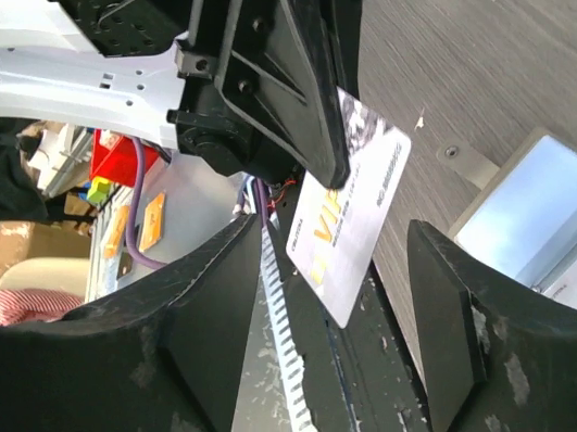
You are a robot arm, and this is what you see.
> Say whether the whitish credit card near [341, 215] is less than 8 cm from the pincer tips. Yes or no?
Yes.
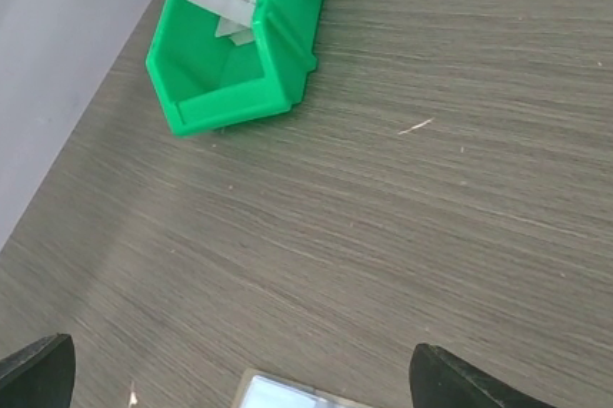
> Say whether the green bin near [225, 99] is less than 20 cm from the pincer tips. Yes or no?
No.
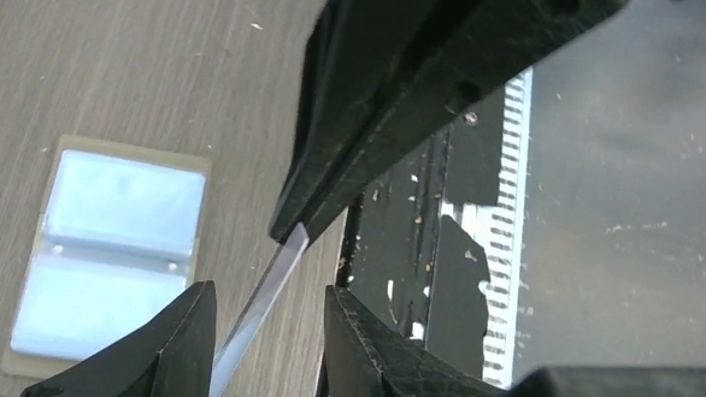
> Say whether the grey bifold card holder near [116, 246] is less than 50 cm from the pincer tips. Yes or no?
Yes.
